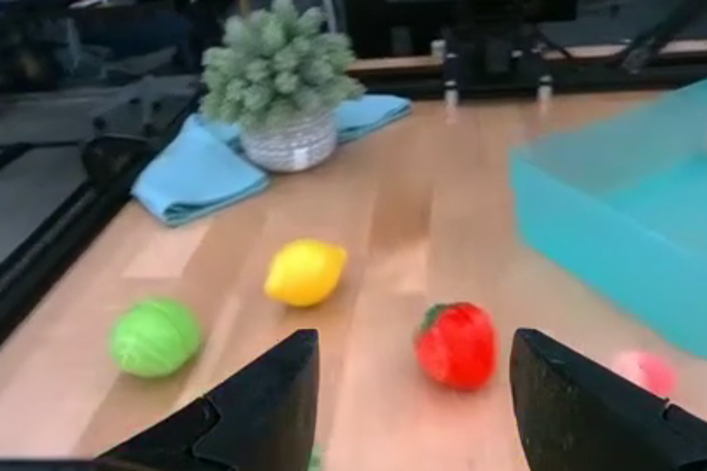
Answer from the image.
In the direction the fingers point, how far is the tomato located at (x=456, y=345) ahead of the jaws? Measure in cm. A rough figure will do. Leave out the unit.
17
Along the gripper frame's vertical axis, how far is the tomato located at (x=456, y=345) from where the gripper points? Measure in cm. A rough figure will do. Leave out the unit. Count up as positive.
-9
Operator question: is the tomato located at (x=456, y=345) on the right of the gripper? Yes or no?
Yes.
